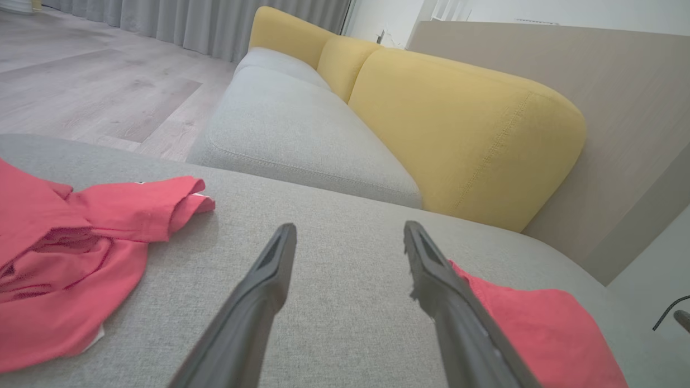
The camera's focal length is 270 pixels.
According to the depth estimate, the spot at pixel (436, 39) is fifty-eight inches from the camera.
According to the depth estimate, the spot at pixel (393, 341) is nine inches from the camera.
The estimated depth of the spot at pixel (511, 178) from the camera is twenty-six inches.
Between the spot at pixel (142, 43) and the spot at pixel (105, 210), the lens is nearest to the spot at pixel (105, 210).
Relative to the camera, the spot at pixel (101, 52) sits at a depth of seventy-five inches.
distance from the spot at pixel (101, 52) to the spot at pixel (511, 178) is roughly one hundred four inches
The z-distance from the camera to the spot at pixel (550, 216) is twenty-nine inches.
